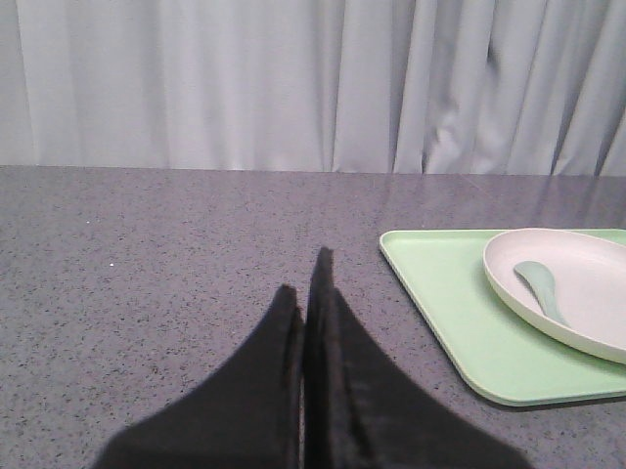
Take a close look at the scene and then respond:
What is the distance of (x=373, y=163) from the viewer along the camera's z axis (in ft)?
2.649

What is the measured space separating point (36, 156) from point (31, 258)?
27.2 cm

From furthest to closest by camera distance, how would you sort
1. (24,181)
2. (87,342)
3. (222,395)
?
1. (24,181)
2. (87,342)
3. (222,395)

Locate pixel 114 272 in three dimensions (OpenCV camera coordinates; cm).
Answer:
(-19.5, 5.8, 47.4)

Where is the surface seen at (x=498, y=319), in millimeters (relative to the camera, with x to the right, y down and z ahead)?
(173, 100, 453)

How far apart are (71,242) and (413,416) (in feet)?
1.736

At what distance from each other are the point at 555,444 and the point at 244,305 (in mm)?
266

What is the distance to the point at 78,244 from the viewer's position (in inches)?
20.26

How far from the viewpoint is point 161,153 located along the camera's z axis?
0.734 meters

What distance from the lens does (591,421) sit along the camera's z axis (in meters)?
0.354

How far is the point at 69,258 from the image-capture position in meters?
0.489

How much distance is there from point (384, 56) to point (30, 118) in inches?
20.21

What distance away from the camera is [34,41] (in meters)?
0.630

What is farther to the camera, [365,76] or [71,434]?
[365,76]

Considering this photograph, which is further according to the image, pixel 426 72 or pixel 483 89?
pixel 483 89

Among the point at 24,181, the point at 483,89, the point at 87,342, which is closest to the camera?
the point at 87,342

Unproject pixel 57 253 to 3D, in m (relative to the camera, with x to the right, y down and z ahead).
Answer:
(-0.263, 0.042, 0.495)

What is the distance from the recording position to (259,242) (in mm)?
554

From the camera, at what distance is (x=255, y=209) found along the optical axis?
0.636 m

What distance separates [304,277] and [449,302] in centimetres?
14.6

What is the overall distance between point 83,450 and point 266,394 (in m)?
0.292

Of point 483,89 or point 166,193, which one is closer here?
point 166,193

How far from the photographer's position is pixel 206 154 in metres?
0.750
